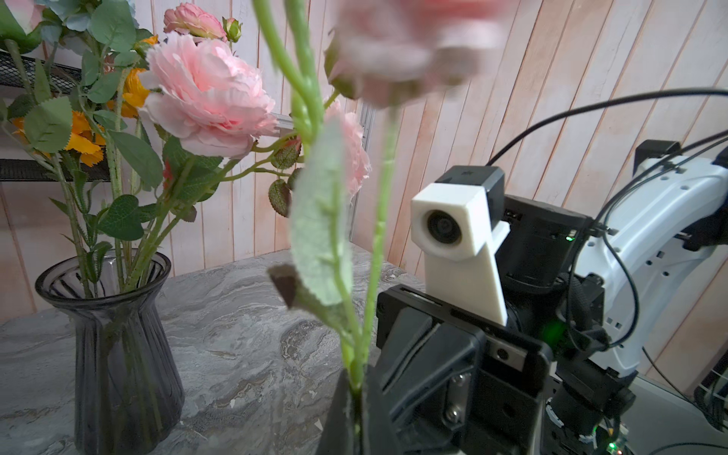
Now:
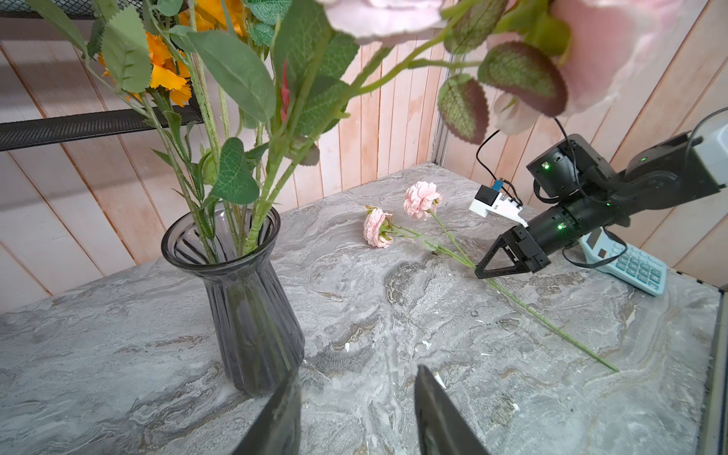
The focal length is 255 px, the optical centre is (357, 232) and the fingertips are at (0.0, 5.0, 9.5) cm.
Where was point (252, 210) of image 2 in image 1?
[138, 252]
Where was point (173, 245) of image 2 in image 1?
[49, 285]
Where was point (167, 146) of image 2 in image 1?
[67, 197]
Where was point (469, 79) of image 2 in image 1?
[283, 182]
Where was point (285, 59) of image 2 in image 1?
[172, 155]
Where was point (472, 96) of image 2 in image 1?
[287, 189]
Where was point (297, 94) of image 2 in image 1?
[178, 175]
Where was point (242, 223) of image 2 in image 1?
[130, 267]
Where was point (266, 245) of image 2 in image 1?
[151, 286]
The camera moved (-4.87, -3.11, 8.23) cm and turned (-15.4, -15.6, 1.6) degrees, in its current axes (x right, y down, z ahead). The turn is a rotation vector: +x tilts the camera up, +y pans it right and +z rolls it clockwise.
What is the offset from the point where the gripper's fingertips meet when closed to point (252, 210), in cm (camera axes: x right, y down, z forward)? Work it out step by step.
Match in image 1: (138, 252)
Lens distortion: small, but non-square pixels can throw off triangulation
Estimated depth ≈ 18.2 cm
Right of the camera = (x − centre x) × depth / focal length = (252 − 357) × 18.2 / 255 = -7.5 cm
Down from the camera = (y − centre y) × depth / focal length = (210 − 232) × 18.2 / 255 = -1.6 cm
From the fingertips = (right, down, depth) − fingertips = (-7.5, -1.6, 18.2) − (0.0, 5.0, 9.5) = (-7.5, -6.6, 8.7) cm
If I closed now, would that point be between the fingertips? no
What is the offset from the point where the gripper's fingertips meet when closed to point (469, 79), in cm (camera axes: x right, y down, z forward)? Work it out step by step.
Match in image 1: (283, 182)
Lens distortion: small
With the camera's turn undone = (283, 182) rotated by (15.4, 15.6, -1.6) degrees = (349, 110)
Shift in x = 349 − 469 = -120 px
Pixels from centre = 349 − 357 = -8 px
Depth = (focal length × move right − pixels from centre × move ahead) / shift = (255 × (-4.87) − (-8) × 8.23) / (-120) = (-1241.85 − (-65.84)) / (-120) = -1176.01 / (-120) = 9.8 cm
Right of the camera ≈ 4.3 cm
Down from the camera ≈ -5.5 cm
From the fingertips = (right, down, depth) − fingertips = (4.3, -5.5, 9.8) − (0.0, 5.0, 9.5) = (4.3, -10.5, 0.3) cm
If I closed now, would that point be between the fingertips? no
